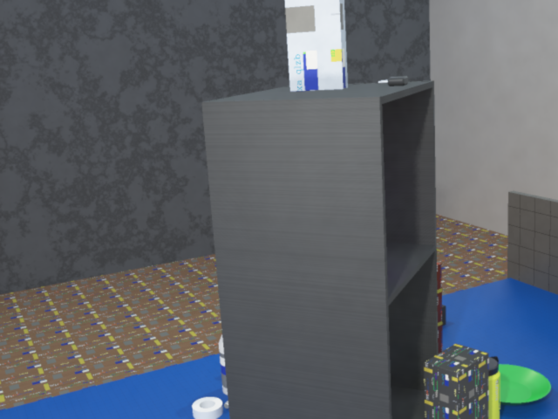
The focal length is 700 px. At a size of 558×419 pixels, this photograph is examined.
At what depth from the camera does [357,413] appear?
112.0cm

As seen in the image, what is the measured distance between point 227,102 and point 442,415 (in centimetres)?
62.3

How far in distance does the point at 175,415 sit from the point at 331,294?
0.501 meters

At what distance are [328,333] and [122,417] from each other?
20.98 inches

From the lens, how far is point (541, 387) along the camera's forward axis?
137.8 cm

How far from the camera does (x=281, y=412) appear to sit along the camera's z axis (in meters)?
1.184

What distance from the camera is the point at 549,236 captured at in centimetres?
188.4

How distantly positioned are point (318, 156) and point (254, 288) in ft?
0.832

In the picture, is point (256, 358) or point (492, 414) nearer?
point (256, 358)

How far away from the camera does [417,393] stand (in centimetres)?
139.6

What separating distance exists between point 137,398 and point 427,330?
0.618m

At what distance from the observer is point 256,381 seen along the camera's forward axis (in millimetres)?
1192

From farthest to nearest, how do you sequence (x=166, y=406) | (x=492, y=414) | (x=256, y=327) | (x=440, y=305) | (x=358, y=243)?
(x=440, y=305) → (x=166, y=406) → (x=492, y=414) → (x=256, y=327) → (x=358, y=243)

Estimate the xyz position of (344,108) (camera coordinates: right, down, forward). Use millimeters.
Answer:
(95, -145, 1009)

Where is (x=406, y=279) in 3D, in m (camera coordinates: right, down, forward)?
(0.210, 0.116, 1.154)

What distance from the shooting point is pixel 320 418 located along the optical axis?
3.782ft

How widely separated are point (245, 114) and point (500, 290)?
115.8 cm

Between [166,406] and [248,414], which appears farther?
[166,406]

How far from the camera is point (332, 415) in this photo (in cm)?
114.1

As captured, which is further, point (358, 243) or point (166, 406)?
point (166, 406)

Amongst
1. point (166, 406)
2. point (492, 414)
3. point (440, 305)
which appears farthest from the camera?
point (440, 305)

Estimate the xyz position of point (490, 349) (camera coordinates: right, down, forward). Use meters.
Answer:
(0.480, 0.318, 1.591)

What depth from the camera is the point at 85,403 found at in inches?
57.67
